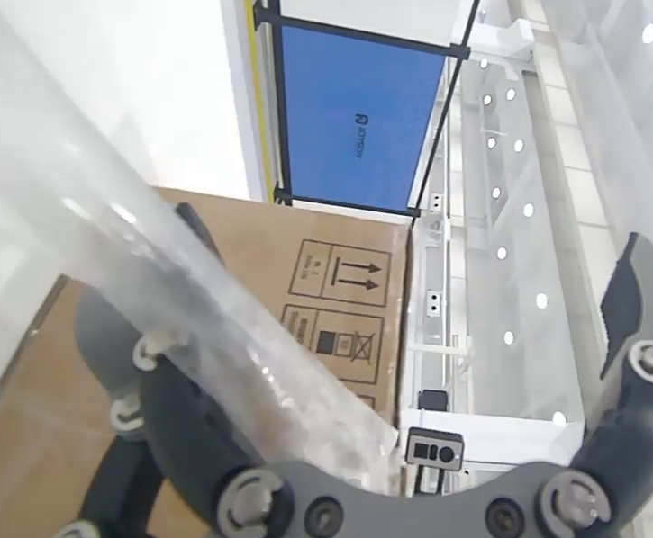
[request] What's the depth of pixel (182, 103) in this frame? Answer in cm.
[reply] 30.3 cm
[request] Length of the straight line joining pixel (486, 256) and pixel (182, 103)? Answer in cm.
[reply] 730.7 cm
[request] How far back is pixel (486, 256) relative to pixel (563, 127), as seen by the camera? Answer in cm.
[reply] 121.8 cm
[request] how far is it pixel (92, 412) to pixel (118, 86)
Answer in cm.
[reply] 15.6 cm
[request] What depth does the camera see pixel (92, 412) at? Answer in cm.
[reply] 19.3 cm
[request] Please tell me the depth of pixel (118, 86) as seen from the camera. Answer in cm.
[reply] 23.2 cm
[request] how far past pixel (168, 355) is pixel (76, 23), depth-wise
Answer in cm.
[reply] 10.8 cm
